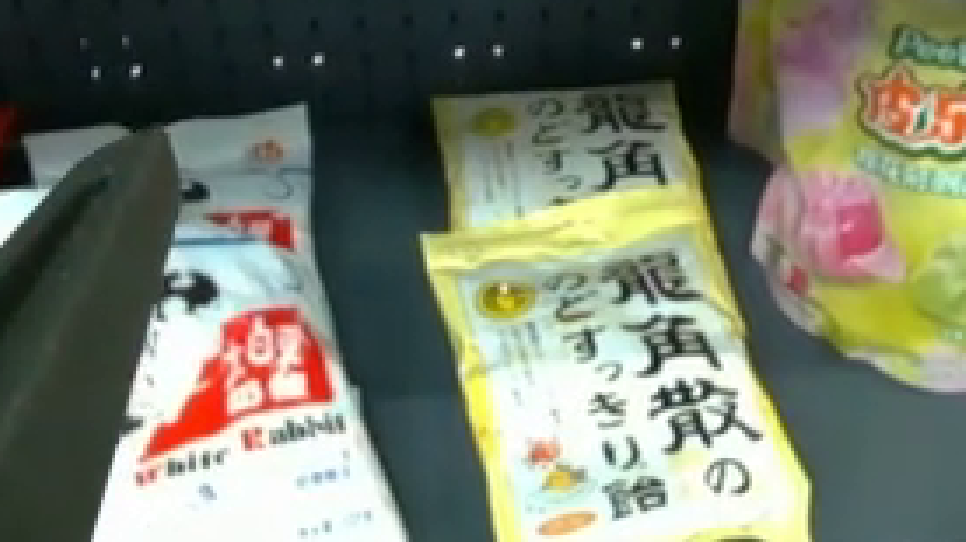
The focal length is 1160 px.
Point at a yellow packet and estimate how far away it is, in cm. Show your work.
Location: (638, 463)
Edge pixels: (473, 427), (745, 362)
Apparent span = √((745 − 473)² + (427 − 362)²) = 280 px
Real span ≈ 11.7 cm
Depth = focal length × real span / apparent span = 1160 × 11.7 / 280 = 48.5 cm
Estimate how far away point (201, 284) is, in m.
0.458
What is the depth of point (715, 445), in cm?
46.1
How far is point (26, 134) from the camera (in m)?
0.609
